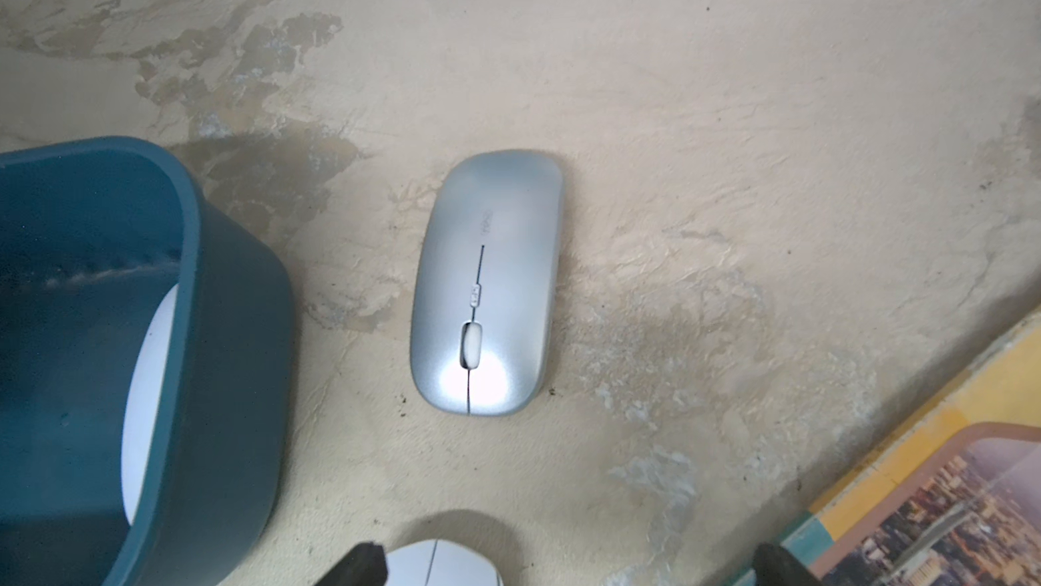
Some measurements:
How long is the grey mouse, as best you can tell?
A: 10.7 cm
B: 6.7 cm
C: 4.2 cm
A
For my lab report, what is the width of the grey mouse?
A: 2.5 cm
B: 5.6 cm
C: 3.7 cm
B
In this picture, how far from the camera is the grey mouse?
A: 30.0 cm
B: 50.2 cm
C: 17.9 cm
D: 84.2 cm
C
